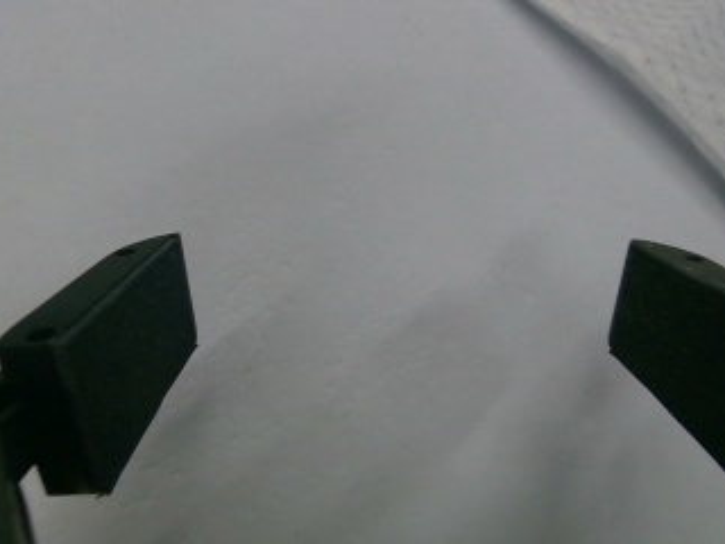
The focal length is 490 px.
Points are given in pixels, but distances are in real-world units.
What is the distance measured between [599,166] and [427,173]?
5.3 cm

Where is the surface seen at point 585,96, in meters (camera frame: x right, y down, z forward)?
(0.072, -0.057, 0.158)

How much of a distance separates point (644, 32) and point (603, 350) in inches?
4.69

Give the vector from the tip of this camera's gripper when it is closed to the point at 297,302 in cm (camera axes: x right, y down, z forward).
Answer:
(-2.8, 0.6, 1.3)

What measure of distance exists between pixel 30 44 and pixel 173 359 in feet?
0.427

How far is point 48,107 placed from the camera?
5.72 inches

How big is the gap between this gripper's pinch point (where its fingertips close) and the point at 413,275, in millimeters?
17

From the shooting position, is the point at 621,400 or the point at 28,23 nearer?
the point at 621,400

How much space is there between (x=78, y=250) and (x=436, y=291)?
0.305 ft

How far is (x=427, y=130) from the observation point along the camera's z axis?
0.148 metres

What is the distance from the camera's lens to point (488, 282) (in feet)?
0.423

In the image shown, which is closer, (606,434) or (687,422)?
(687,422)

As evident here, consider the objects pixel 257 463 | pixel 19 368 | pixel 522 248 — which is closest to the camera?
pixel 19 368

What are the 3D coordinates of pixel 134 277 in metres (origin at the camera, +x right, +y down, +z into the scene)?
(-0.036, 0.001, 0.078)

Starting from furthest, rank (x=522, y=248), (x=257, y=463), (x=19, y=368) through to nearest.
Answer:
(x=522, y=248)
(x=257, y=463)
(x=19, y=368)

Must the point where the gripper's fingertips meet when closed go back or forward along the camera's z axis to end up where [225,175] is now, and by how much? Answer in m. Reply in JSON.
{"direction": "forward", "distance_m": 0.027}

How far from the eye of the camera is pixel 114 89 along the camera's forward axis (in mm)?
149

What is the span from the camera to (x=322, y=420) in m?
0.114

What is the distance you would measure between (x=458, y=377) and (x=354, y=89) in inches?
3.67

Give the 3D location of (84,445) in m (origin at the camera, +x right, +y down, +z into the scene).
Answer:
(-0.038, 0.023, 0.067)

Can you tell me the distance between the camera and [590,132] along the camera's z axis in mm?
151

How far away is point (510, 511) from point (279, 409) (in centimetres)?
5.6

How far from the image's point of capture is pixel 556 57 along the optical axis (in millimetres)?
164

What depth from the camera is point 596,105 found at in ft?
0.513

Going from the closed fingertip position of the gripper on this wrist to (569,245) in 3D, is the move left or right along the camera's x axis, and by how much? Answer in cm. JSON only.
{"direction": "right", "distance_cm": 4.6}

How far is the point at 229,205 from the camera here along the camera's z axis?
0.135m
